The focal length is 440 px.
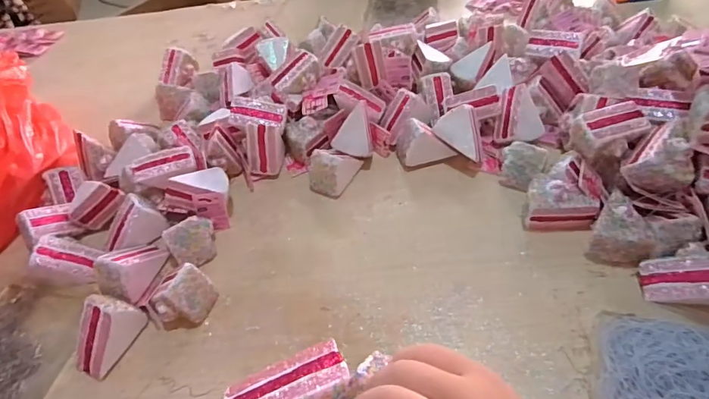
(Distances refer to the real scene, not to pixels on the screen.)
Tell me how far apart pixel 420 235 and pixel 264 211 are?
9.74 inches

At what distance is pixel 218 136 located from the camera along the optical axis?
0.69 m

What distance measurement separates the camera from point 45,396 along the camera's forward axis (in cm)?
52.2

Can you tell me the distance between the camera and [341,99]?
0.74 metres

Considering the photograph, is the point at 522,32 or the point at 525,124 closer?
the point at 525,124

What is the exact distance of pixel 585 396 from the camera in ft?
1.52

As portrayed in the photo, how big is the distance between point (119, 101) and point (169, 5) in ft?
3.71

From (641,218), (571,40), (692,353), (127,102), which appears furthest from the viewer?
(127,102)

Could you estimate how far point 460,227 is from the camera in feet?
2.07

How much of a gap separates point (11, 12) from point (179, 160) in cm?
113.3

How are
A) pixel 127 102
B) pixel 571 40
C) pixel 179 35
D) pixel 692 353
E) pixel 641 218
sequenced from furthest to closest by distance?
pixel 179 35 > pixel 127 102 > pixel 571 40 > pixel 641 218 > pixel 692 353

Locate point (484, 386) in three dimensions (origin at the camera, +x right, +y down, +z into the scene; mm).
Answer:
(59, 85, 198)

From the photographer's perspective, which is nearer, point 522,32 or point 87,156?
point 87,156

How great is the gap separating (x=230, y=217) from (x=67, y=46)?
836 millimetres

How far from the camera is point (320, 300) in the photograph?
0.57 metres

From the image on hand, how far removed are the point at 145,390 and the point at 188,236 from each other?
0.19 meters

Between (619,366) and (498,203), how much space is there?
26.2 cm

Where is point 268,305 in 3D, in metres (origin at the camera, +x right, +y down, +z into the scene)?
(-0.113, 0.139, 0.574)

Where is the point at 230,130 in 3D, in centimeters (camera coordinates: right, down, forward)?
(-20.8, -11.7, 73.5)

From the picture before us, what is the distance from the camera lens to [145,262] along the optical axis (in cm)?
60.2

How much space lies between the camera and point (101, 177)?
0.74 metres

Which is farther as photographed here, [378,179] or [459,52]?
[459,52]

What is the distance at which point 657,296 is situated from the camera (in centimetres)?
51.7
